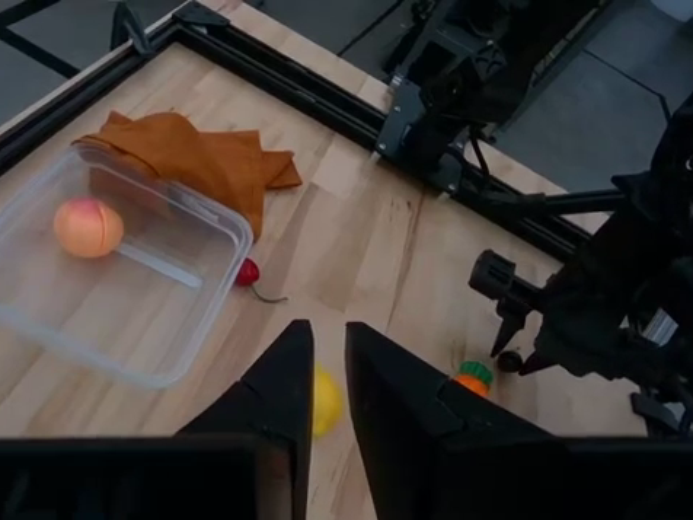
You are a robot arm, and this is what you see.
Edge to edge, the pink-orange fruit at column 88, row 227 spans 5.4 cm.
